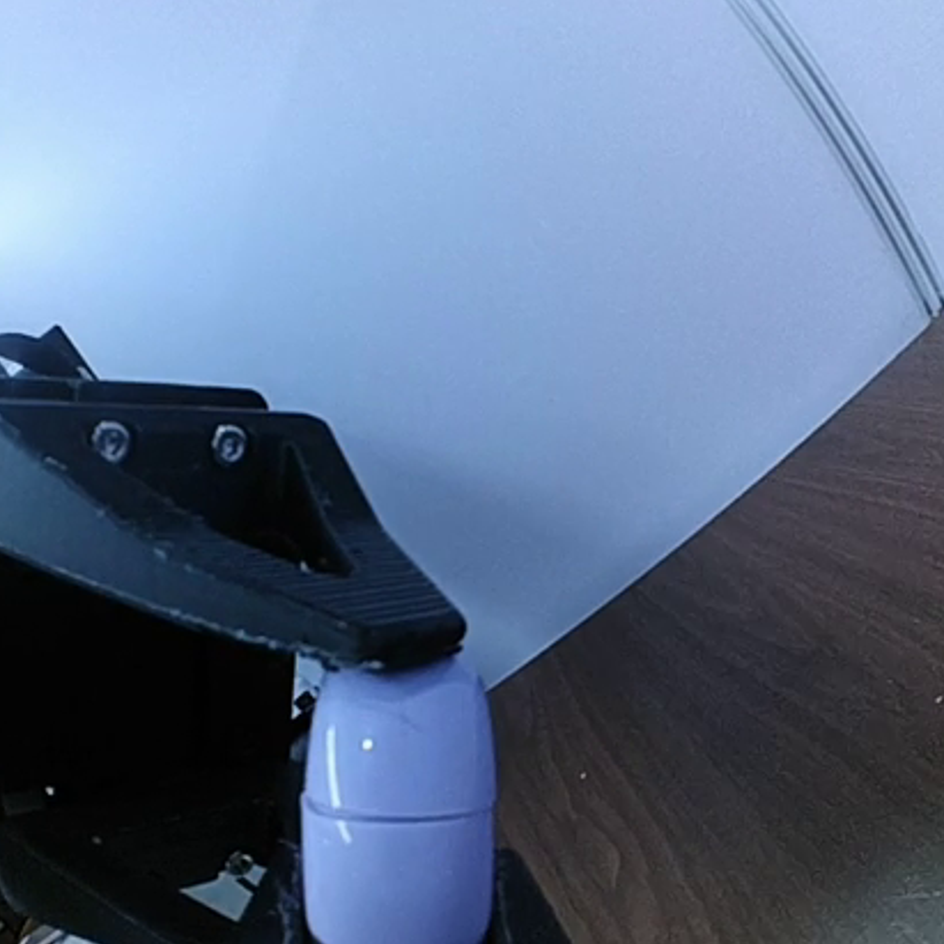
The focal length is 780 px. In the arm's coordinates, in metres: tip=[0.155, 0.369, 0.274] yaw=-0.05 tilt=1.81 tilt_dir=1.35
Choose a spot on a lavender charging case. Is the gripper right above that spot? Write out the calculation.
Lavender charging case: at (400, 756)
Spot straight below the gripper: (395, 887)
Gap right in the image ~ 0.018 m
Gap up in the image ~ -0.018 m, ignoring height (the point only appears above the landing spot because of the viewpoint)
Image right, in the arm's axes = (cos(yaw), sin(yaw)) = (cos(-0.05), sin(-0.05)) = (0.999, -0.050)
Image up, in the arm's axes = (-sin(yaw), cos(yaw)) = (0.050, 0.999)
Move = gap right * image right + gap up * image up = 0.018 * (0.999, -0.050) + (-0.018) * (0.050, 0.999) = (0.017, -0.019) m
New position = tip + move = (0.155, 0.369) + (0.017, -0.019) = (0.172, 0.350) m
Distance to move = sqrt(0.017**2 + (-0.019)**2) = 0.025 m
Lined up (within 0.02 m)? 0.025 >= 0.02, so no
